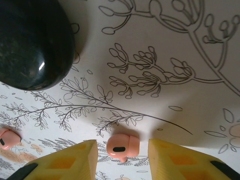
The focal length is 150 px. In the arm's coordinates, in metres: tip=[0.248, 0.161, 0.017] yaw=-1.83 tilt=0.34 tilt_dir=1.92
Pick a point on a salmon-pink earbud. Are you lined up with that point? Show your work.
Salmon-pink earbud: at (123, 145)
Going straight down, the gripper lands at: (123, 145)
Offset right in the image ≈ 0.001 m
Offset up in the image ≈ 0.001 m
Image right, in the arm's axes = (cos(yaw), sin(yaw)) = (cos(-1.83), sin(-1.83)) = (-0.256, -0.967)
Image up, in the arm's axes = (-sin(yaw), cos(yaw)) = (0.967, -0.256)
Move = offset right × image right + offset up × image up = 0.001 × (-0.256, -0.967) + 0.001 × (0.967, -0.256) = (0.001, -0.001) m
Goal = tip + move = (0.248, 0.161) + (0.001, -0.001) = (0.249, 0.160) m
Length of the move = √(0.001² + (-0.001)²) = 0.001 m
Lined up (within 0.02 m)? 0.001 < 0.02, so yes
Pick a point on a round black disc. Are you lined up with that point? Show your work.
Round black disc: at (34, 41)
Going straight down, the gripper lands at: (123, 145)
Offset right in the image ≈ -0.026 m
Offset up in the image ≈ 0.069 m
Image right, in the arm's axes = (cos(yaw), sin(yaw)) = (cos(-1.83), sin(-1.83)) = (-0.256, -0.967)
Image up, in the arm's axes = (-sin(yaw), cos(yaw)) = (0.967, -0.256)
Move = offset right × image right + offset up × image up = -0.026 × (-0.256, -0.967) + 0.069 × (0.967, -0.256) = (0.073, 0.007) m
Goal = tip + move = (0.248, 0.161) + (0.073, 0.007) = (0.321, 0.168) m
Length of the move = √(0.073² + 0.007²) = 0.073 m
Lined up (within 0.02 m)? 0.073 ≥ 0.02, so no
